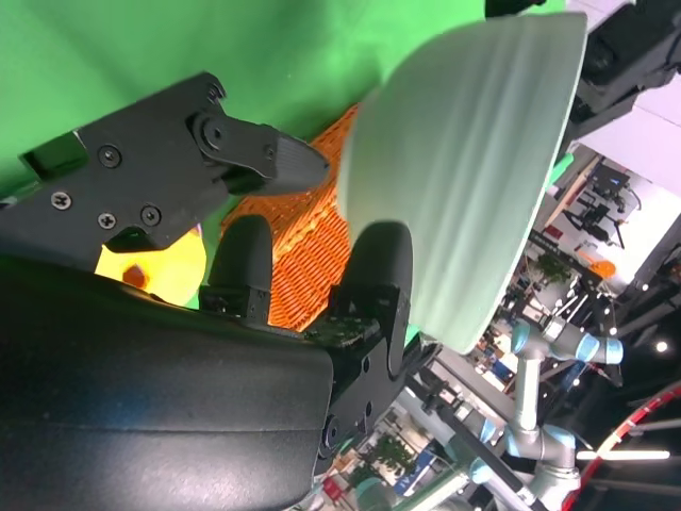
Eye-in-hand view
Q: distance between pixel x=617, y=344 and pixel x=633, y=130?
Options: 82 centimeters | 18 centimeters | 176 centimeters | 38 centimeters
176 centimeters
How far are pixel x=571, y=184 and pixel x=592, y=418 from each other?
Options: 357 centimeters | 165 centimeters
357 centimeters
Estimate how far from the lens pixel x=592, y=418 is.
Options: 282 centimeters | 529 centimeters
529 centimeters
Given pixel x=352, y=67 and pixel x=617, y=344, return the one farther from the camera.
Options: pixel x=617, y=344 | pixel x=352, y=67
pixel x=617, y=344
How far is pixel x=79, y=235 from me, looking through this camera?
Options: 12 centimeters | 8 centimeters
8 centimeters
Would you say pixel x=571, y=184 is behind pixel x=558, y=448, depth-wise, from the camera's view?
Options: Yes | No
Yes
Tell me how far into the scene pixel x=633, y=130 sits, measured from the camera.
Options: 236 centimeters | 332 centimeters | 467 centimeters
236 centimeters
